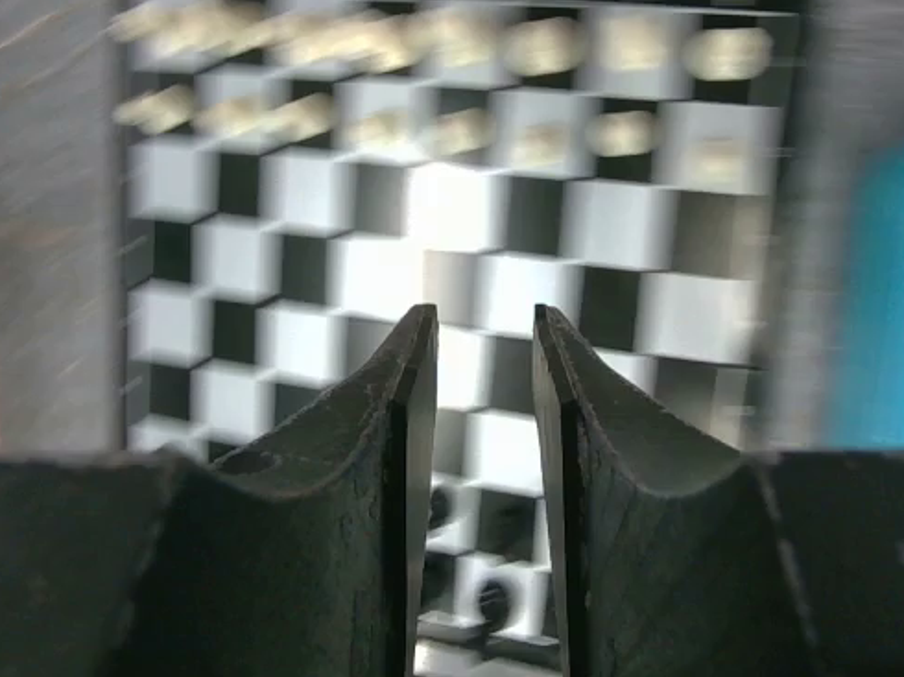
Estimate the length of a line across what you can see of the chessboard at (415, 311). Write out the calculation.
Real size: about 27.0 cm
Edge pixels: (126, 303), (764, 321)
Size in pixels = sqrt((764 - 126)^2 + (321 - 303)^2) = 638 px
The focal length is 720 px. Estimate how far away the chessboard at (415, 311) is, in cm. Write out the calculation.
Distance = focal length * real size / size in pixels = 720 * 27.0 / 638 = 30.5 cm
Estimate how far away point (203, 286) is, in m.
0.31
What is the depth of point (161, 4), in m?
0.30
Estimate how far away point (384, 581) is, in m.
0.10
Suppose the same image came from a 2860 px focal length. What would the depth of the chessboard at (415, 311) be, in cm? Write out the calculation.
Distance = focal length * real size / size in pixels = 2860 * 27.0 / 638 = 121.0 cm
